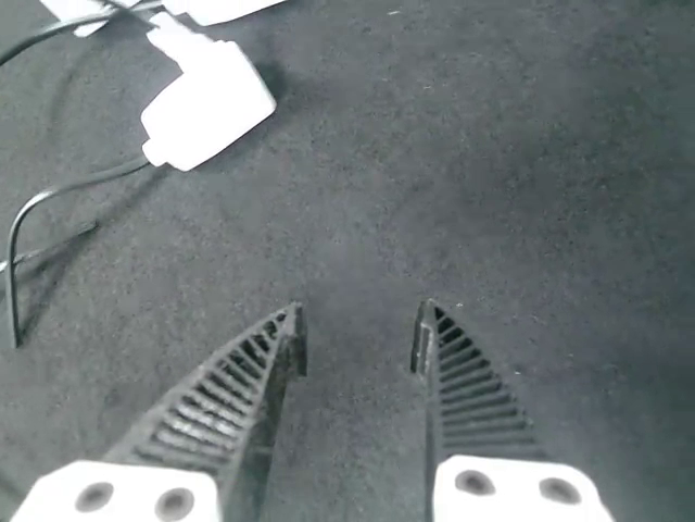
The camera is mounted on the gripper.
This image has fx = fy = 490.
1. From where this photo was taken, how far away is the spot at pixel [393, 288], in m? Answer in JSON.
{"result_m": 0.189}
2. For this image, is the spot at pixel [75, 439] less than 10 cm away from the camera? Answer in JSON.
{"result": false}
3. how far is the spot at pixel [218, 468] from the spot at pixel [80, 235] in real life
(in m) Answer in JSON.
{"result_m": 0.187}
